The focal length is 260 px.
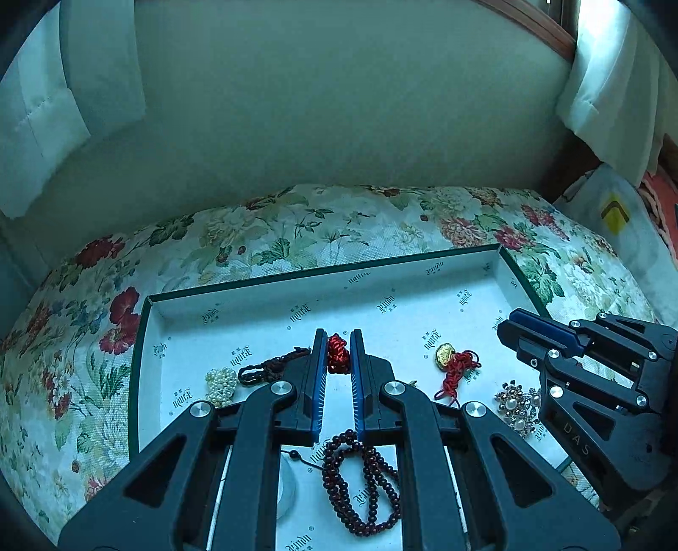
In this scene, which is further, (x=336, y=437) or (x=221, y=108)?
(x=221, y=108)

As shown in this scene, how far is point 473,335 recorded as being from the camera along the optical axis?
20.0cm

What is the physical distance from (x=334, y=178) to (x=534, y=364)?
1.279 ft

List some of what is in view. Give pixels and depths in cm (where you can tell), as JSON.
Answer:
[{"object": "dark red bead strand", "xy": [365, 483]}, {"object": "floral bedspread", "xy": [297, 229], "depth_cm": 28.1}, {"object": "red knotted cord charm", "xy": [338, 358]}, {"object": "white-lined tray", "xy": [263, 293], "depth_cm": 19.7}]

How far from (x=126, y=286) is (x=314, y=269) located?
24.6 centimetres

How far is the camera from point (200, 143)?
30.5 centimetres

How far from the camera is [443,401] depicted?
0.164 meters

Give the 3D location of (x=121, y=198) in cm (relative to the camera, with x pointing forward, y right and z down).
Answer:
(30.5, -35.6, -12.3)

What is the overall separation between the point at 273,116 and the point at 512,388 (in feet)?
1.369

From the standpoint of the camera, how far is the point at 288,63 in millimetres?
259

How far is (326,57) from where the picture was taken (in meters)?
0.264

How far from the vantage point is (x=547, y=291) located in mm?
236

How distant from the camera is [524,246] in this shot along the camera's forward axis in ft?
1.004

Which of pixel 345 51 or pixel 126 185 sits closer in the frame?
pixel 345 51

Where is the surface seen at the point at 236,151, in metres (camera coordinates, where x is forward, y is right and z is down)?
(0.335, -0.151, -0.180)

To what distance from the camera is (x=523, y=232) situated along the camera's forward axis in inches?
13.20

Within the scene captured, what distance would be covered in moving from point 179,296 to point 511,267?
11.80 inches

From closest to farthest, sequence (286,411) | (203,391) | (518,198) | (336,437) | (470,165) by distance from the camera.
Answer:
(286,411) → (336,437) → (203,391) → (518,198) → (470,165)
